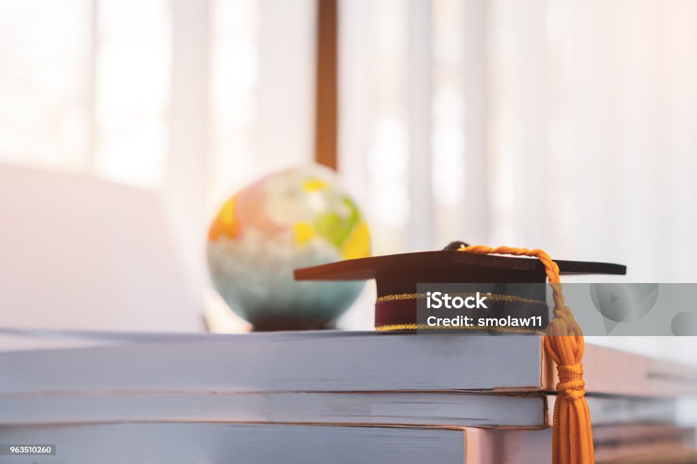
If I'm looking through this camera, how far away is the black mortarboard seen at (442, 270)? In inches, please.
13.8 in
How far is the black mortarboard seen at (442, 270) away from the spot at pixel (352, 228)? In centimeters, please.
15.9 cm
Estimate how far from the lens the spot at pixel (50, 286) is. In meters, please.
0.529 m
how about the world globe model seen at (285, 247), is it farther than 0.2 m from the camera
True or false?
true
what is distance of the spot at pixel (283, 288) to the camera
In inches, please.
19.3 in
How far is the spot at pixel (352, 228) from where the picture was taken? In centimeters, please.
50.7 cm
